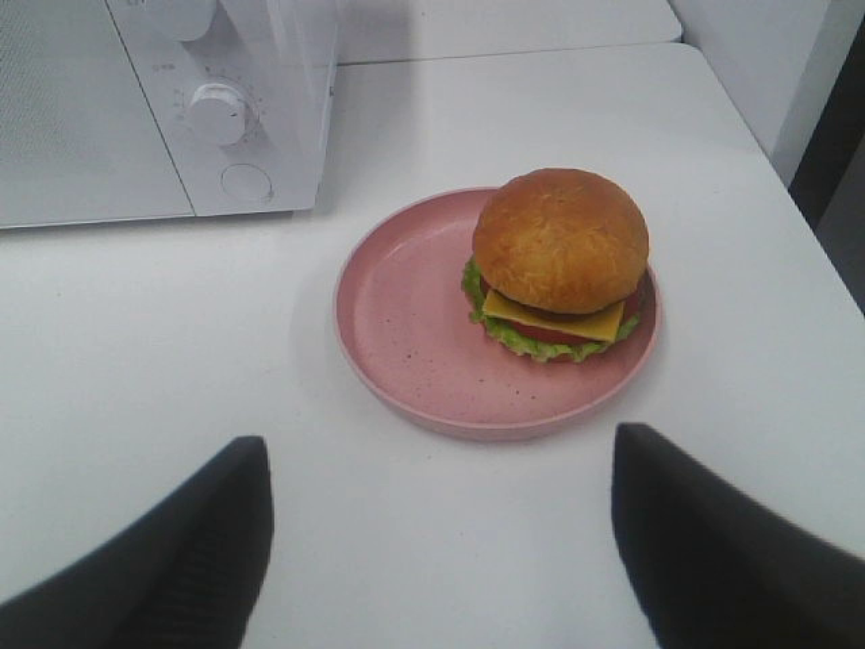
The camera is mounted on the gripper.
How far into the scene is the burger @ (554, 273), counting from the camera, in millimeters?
359 mm
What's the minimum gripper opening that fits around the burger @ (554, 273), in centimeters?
11.3 cm
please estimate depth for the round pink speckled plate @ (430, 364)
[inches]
16.8 in
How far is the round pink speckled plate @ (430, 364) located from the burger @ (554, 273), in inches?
4.3 in
